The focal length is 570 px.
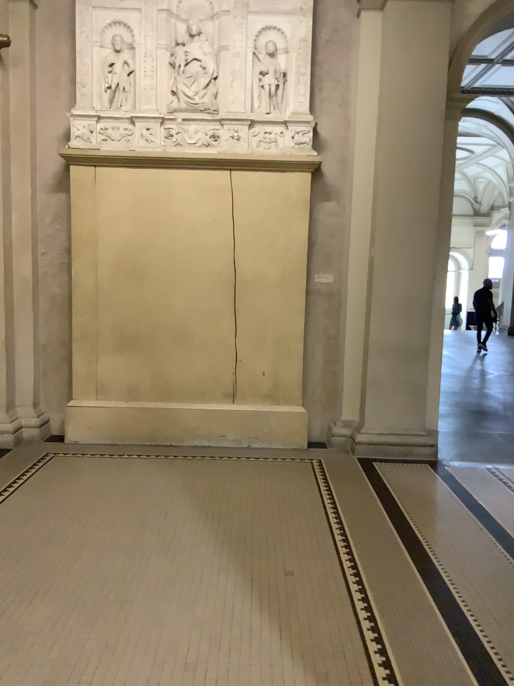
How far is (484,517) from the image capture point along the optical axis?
3775 mm

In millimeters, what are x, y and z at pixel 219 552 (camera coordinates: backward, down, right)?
(-3254, 1239, -208)

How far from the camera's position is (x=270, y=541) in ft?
11.2

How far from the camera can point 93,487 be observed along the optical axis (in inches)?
163

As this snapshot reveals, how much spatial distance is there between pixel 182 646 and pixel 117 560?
82 centimetres

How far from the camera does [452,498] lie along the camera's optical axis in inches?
162

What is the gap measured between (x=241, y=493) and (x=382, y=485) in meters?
1.10

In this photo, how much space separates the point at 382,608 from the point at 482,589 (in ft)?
1.92

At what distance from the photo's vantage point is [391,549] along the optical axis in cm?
332

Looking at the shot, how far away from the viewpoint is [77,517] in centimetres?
363

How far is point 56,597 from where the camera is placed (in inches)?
108

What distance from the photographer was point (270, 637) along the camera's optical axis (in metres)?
2.50

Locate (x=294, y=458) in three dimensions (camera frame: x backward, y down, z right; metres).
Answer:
(-4.93, 1.06, 0.33)

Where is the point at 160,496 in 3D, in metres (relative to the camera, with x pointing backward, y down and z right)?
(-4.02, 1.13, -0.67)

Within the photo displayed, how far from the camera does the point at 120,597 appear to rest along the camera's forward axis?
2.77 metres
